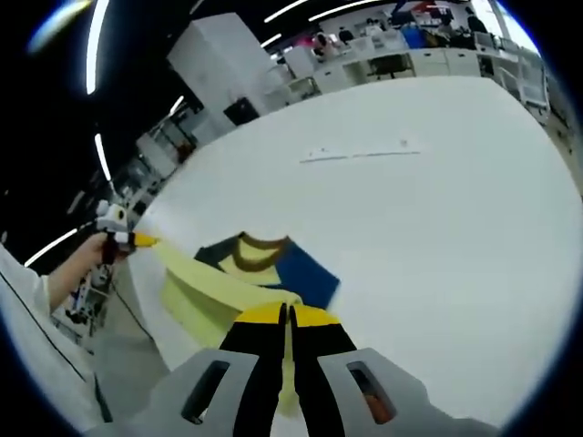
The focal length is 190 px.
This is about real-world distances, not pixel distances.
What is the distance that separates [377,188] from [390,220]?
0.234ft

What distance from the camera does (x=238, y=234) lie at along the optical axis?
1.298 ft

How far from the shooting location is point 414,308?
0.521 feet

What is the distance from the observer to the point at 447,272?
0.158 metres

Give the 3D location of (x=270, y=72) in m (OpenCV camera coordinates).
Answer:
(-0.241, -1.953, 2.022)

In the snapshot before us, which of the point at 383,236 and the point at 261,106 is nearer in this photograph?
the point at 383,236

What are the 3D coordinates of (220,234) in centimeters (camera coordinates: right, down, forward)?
(-16.3, 3.7, 45.0)

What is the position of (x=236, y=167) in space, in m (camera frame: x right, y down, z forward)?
(-0.199, -0.197, 0.707)

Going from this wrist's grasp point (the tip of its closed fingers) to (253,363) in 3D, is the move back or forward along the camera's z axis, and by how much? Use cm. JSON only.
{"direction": "back", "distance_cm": 7.4}

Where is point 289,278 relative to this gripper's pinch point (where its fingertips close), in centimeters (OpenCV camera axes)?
(-1.0, 2.9, 13.9)

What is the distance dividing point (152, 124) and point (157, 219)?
577.4 cm

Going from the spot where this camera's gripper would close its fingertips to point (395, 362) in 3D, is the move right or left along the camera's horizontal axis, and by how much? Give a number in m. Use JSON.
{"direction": "right", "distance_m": 0.097}

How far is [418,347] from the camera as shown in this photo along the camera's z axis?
12.9 cm

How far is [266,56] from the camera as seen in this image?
8.076 ft

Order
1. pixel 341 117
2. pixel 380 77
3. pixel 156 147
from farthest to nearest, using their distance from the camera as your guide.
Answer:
pixel 156 147
pixel 380 77
pixel 341 117

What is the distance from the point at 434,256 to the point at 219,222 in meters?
0.477

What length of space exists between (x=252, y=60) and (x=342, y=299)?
3.398m

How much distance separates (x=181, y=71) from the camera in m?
2.244

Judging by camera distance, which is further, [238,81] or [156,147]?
[156,147]

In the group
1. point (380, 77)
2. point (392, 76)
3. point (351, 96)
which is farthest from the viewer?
point (380, 77)

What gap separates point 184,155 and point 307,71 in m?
5.654

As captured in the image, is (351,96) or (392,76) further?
(392,76)

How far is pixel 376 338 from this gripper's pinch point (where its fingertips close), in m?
0.115

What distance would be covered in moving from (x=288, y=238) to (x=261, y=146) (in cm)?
52.5

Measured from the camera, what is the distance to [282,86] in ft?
7.009

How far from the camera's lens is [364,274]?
0.219 meters

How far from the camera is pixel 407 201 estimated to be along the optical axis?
246 millimetres
